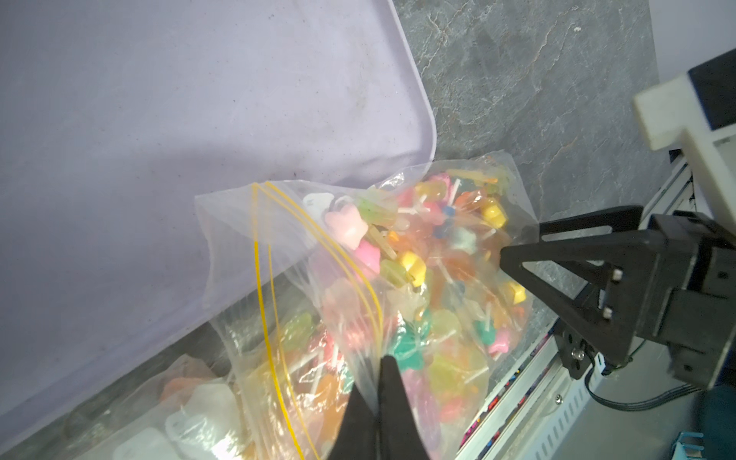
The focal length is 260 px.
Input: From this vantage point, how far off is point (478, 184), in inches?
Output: Approximately 7.4 inches
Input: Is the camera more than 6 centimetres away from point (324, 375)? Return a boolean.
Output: True
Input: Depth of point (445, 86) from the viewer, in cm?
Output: Approximately 18.9 centimetres
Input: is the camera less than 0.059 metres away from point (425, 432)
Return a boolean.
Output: False
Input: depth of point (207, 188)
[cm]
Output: Approximately 12.4 centimetres
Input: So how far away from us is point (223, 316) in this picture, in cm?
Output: Approximately 12.6 centimetres
